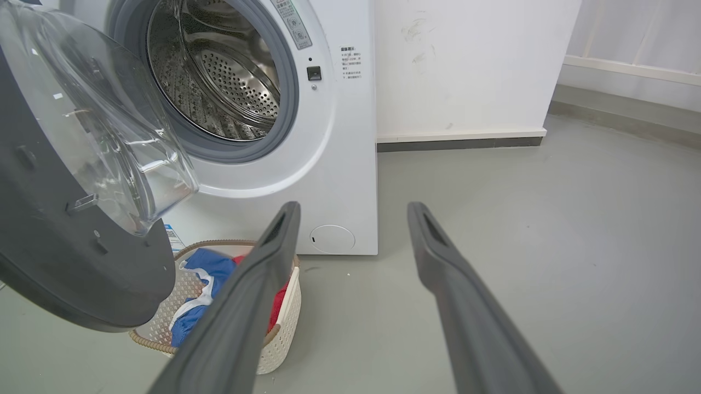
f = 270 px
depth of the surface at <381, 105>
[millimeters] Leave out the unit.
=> 1049
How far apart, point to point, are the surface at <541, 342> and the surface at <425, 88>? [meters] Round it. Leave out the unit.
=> 0.84
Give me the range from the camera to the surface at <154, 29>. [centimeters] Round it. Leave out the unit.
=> 54
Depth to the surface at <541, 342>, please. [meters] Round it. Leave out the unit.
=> 0.53
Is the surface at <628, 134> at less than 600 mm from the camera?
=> no
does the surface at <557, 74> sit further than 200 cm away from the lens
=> no
